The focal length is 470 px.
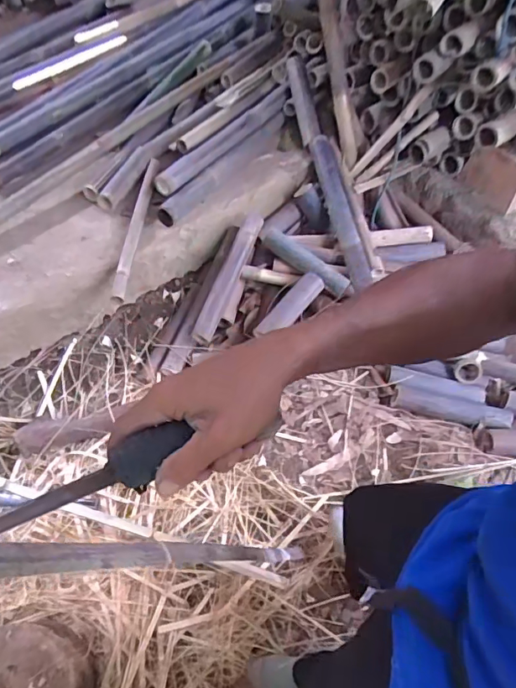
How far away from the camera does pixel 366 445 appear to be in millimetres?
1498

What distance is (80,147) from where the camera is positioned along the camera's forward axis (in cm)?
179.3

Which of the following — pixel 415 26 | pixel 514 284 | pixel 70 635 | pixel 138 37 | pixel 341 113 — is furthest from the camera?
pixel 138 37

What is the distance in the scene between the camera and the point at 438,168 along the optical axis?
1.995 meters

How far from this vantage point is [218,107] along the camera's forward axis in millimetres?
1927

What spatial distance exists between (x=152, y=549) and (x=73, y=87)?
1.987 metres

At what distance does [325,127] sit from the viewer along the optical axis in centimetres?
194.8

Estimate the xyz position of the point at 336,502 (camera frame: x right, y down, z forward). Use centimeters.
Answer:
(22.0, 46.6, 135.9)

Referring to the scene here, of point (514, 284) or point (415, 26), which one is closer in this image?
point (514, 284)

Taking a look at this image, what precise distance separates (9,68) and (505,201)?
79.43 inches

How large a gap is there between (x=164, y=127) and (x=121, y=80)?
1.223ft

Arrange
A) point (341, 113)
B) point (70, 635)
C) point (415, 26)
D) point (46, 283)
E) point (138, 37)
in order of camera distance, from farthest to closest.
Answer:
point (138, 37), point (341, 113), point (415, 26), point (46, 283), point (70, 635)

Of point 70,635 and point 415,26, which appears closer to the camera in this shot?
point 70,635

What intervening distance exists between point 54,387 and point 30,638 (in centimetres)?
77.0

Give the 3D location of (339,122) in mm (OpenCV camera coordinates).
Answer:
(281, -787, 1845)

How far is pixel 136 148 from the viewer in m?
1.827

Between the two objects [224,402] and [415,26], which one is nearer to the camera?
[224,402]

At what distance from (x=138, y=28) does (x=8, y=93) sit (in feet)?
2.394

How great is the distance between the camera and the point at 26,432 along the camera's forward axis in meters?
1.346

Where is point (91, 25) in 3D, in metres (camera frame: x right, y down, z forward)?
(-0.747, -1.384, 2.172)

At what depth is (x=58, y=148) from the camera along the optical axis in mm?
1754

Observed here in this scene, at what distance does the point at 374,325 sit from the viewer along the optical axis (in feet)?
1.220

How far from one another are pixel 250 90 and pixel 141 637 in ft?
6.552
